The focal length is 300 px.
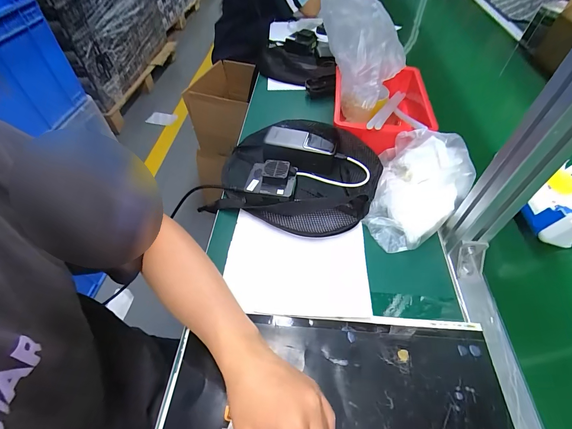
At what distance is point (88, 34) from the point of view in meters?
1.62

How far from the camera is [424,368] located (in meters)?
0.33

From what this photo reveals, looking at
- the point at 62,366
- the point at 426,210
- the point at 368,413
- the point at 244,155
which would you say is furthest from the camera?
the point at 244,155

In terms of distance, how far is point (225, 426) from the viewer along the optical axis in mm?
301

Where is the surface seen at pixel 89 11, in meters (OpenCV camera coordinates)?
(-1.062, -1.097, 1.598)

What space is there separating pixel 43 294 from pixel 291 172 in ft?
1.15

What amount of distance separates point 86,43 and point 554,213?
2.14 m

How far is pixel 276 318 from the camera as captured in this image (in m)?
0.37

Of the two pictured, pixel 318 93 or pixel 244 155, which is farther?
pixel 318 93

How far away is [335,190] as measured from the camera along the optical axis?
0.47 meters

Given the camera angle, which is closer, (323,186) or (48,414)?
(48,414)

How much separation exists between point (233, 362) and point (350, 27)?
62.1cm

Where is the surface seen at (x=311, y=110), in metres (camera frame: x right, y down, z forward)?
(0.064, -0.259, 0.735)

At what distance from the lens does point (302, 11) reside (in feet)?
3.36

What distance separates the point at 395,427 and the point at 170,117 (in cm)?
212.0

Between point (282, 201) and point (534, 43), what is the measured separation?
0.95m

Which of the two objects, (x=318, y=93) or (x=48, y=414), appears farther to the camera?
(x=318, y=93)

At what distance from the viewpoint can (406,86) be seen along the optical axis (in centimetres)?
66.9

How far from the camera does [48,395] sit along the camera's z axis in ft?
0.79

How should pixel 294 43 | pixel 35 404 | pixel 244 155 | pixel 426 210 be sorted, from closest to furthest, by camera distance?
pixel 35 404, pixel 426 210, pixel 244 155, pixel 294 43

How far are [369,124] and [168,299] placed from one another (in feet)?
1.32

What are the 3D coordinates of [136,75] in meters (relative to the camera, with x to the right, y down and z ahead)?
(-1.097, -1.015, 2.161)

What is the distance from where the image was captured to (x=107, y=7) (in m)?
1.72
